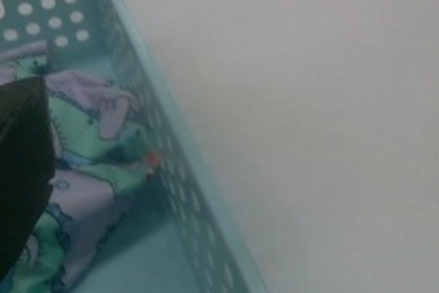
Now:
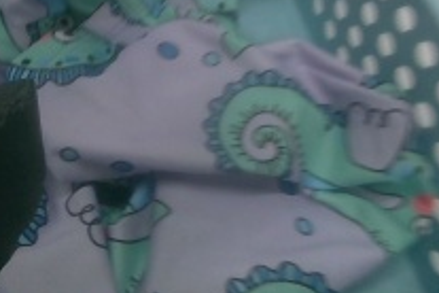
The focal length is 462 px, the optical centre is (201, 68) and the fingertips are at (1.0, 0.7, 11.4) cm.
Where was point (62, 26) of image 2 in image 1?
out of view
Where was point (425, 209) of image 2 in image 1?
[152, 163]
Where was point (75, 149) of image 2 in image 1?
out of view
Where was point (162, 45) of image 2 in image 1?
out of view
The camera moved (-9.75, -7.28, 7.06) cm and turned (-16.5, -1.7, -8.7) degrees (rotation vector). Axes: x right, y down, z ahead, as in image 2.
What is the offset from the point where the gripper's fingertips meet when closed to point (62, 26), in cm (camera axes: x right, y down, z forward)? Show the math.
In image 1: out of view, so can't triangulate
Depth: about 17.4 cm
Right of the camera = (x - centre x) * depth / focal length = (62 - 201) * 17.4 / 462 = -5.2 cm
Down from the camera = (y - centre y) * depth / focal length = (26 - 68) * 17.4 / 462 = -1.6 cm
From the fingertips = (right, down, depth) - fingertips = (-5.2, -1.6, 17.4) - (1.0, 0.7, 11.4) = (-6.2, -2.3, 6.0) cm
If I closed now, would that point be between the fingertips? no
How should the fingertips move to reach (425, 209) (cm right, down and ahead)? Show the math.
In image 1: (152, 163)
Lens distortion: small
With the camera's turn undone = (152, 163) rotated by (16.5, 1.7, 8.7) degrees = (163, 22)
Parallax in x = 163 - 425 = -262 px
Pixels from centre = 163 - 201 = -38 px
Depth = (focal length * move right - pixels from centre * move ahead) / parallax = (462 * (-9.75) - (-38) * 7.06) / (-262) = (-4504.5 - (-268.28)) / (-262) = -4236.22 / (-262) = 16.2 cm
Right of the camera = (x - centre x) * depth / focal length = (425 - 201) * 16.2 / 462 = 7.9 cm
Down from the camera = (y - centre y) * depth / focal length = (209 - 68) * 16.2 / 462 = 4.9 cm
From the fingertips = (right, down, depth) - fingertips = (7.9, 4.9, 16.2) - (1.0, 0.7, 11.4) = (6.9, 4.2, 4.8) cm
If I closed now, would that point be between the fingertips? no
